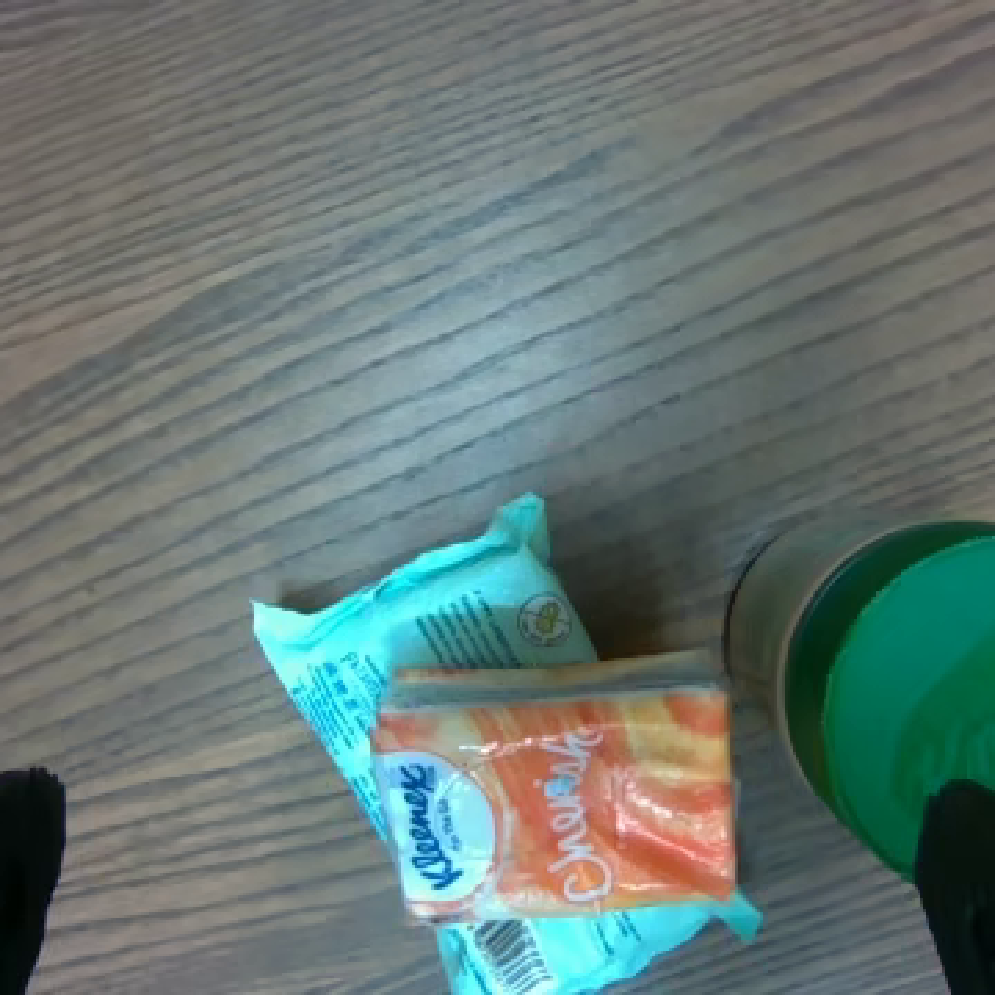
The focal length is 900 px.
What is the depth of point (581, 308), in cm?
23.6
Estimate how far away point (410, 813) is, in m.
0.190
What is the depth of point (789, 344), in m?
0.233
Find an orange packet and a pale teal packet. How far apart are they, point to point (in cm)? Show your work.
Orange packet: at (548, 769), depth ≈ 18.7 cm
Pale teal packet: at (468, 609), depth ≈ 20.8 cm
Gap across the image ≈ 3.5 cm
Depth gap = 20.8 - 18.7 = 2.1 cm
Straight-line distance = √(gap across the image² + depth gap²) = √(3.5² + 2.1²) = 4.1 cm
